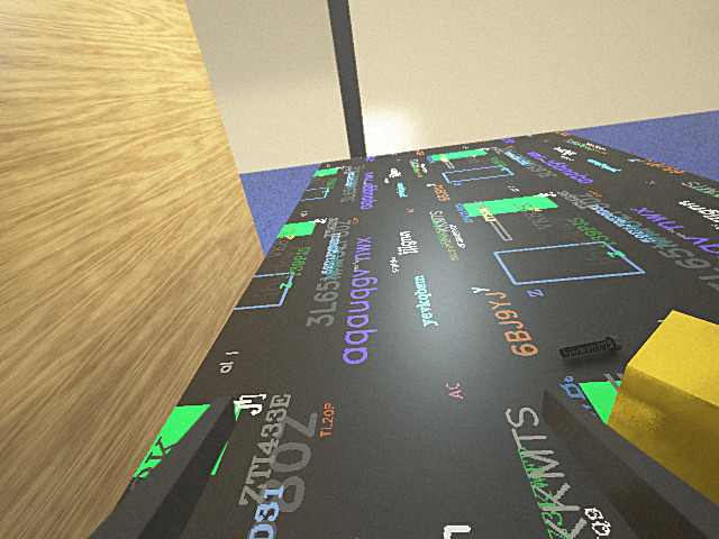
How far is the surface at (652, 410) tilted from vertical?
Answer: 0°
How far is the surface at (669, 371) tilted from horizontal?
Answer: 0°
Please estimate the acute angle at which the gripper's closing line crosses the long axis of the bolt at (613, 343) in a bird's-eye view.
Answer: 5°
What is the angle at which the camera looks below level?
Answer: 29°
